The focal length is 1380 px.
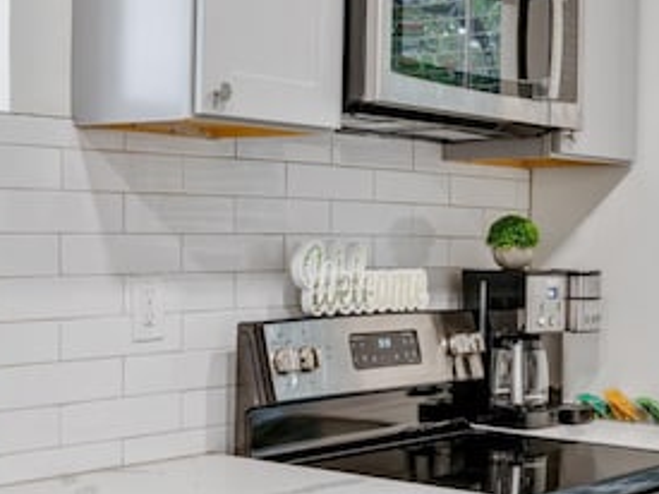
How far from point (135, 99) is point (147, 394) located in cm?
57

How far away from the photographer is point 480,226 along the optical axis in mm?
3472

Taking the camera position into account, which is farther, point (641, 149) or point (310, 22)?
point (641, 149)

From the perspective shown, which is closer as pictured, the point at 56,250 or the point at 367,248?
the point at 56,250

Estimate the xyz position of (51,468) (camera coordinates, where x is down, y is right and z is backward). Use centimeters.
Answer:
(39, -48, -241)

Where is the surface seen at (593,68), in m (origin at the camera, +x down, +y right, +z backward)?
(-0.42, 0.63, -3.26)

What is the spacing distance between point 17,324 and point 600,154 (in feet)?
5.10

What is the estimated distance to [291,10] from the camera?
245 cm

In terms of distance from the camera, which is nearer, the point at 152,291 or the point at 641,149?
the point at 152,291

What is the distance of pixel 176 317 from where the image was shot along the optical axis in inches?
104

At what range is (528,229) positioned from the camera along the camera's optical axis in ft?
10.8

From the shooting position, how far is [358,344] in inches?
113

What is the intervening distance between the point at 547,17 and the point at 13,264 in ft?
4.32

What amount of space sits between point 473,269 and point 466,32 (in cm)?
78

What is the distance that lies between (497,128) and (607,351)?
0.77m

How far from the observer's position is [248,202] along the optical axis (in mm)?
2786

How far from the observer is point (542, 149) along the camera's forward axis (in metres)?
3.20

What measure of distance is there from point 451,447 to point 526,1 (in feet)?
3.16

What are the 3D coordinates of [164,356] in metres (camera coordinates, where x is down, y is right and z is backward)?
(0.21, -0.31, -2.61)

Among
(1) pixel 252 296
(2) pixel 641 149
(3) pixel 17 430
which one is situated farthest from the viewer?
(2) pixel 641 149

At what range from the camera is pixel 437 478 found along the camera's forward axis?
8.24 feet

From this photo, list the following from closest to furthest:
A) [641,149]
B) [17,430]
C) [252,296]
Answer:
[17,430] < [252,296] < [641,149]

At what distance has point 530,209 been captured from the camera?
11.9 ft
